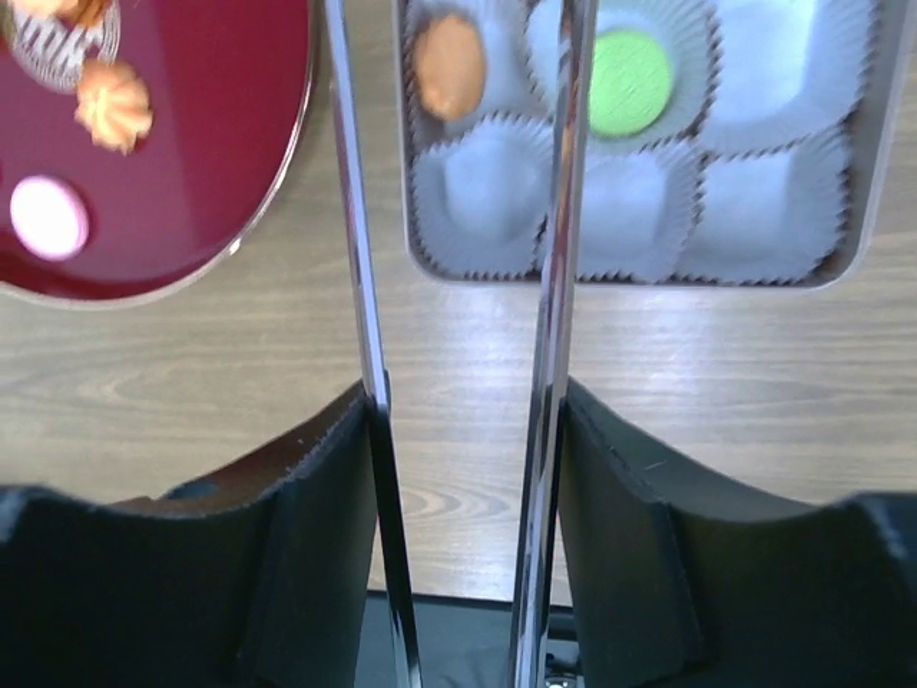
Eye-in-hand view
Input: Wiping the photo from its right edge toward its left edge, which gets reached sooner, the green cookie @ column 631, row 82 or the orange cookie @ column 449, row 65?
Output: the green cookie
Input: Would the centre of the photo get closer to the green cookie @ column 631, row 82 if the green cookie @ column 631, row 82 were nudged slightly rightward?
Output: no
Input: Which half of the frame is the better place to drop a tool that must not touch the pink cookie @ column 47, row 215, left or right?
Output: right
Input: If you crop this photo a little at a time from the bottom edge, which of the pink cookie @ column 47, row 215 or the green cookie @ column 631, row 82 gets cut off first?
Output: the pink cookie
